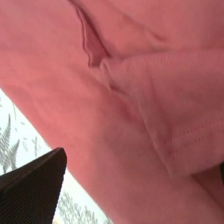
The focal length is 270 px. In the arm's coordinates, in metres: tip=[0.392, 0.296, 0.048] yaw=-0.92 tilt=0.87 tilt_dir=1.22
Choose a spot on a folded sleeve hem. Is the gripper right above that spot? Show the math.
Folded sleeve hem: at (213, 122)
Where the gripper would land: (151, 149)
Error right in the image ≈ 0.034 m
Error up in the image ≈ 0.018 m
Image right, in the arm's axes = (cos(yaw), sin(yaw)) = (cos(-0.92), sin(-0.92)) = (0.606, -0.796)
Image up, in the arm's axes = (-sin(yaw), cos(yaw)) = (0.796, 0.606)
Move = error right · image right + error up · image up = 0.034 · (0.606, -0.796) + 0.018 · (0.796, 0.606) = (0.035, -0.016) m
Goal = tip + move = (0.392, 0.296) + (0.035, -0.016) = (0.427, 0.280) m
Distance to move = √(0.035² + (-0.016)²) = 0.038 m
Lined up (within 0.02 m)? 0.038 ≥ 0.02, so no
